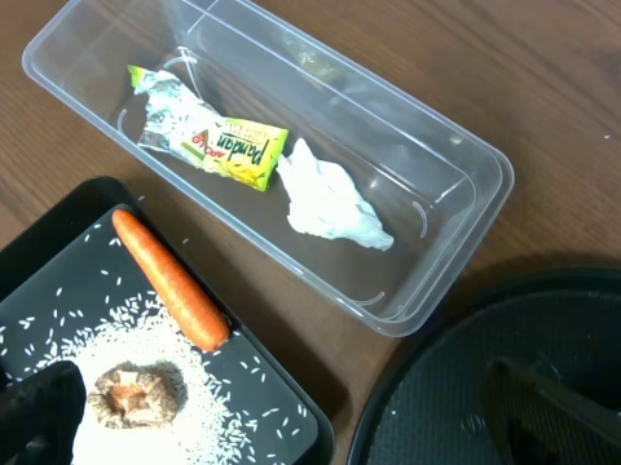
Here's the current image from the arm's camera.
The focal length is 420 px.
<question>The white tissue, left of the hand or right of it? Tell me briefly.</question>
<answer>right</answer>
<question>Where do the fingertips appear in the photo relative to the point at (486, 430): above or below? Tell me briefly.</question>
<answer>In the photo, the fingertips are above the point at (486, 430).</answer>
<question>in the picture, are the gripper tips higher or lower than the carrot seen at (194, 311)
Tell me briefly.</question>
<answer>In the picture, the gripper tips appear lower than the carrot seen at (194, 311).</answer>
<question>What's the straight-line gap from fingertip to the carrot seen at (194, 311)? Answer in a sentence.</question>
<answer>I'd put it at 9.0 in.</answer>
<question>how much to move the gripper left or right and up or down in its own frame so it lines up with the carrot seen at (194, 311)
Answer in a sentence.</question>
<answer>The gripper should go 2.5 in to the left and 4.7 in down.</answer>
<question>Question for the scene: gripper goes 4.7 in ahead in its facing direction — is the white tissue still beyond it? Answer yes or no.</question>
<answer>yes</answer>
